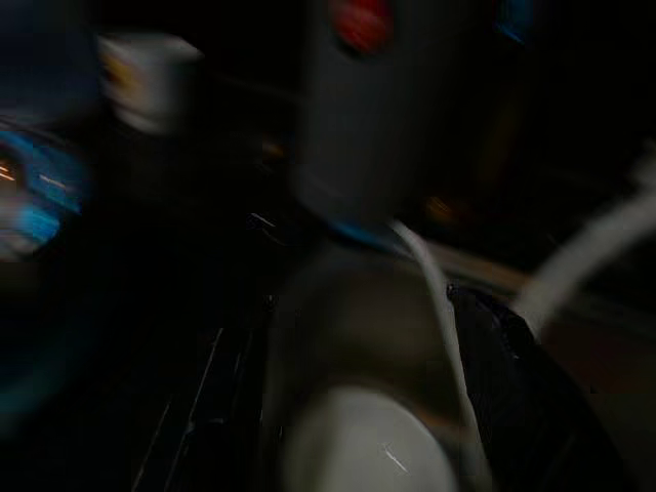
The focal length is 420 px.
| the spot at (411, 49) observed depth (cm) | 26.6 |
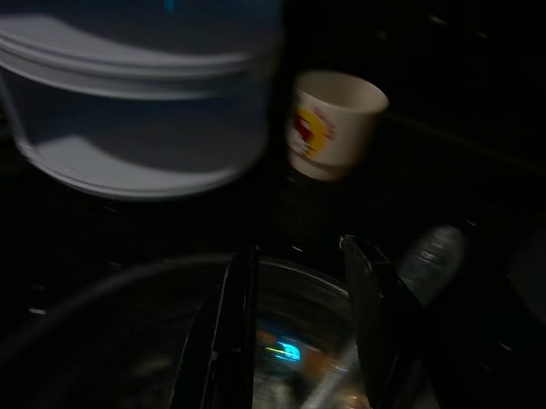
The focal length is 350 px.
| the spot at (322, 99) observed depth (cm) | 36.9 |
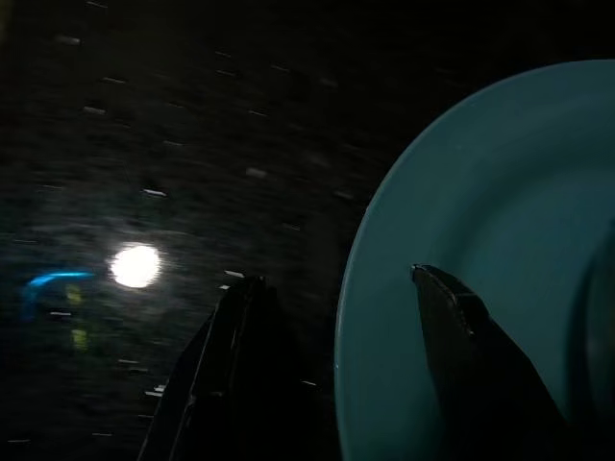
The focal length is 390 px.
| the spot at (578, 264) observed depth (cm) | 12.2 |
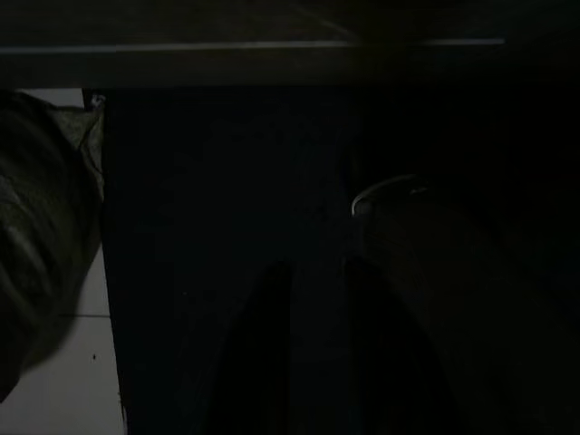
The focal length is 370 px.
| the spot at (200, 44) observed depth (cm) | 25.9 |
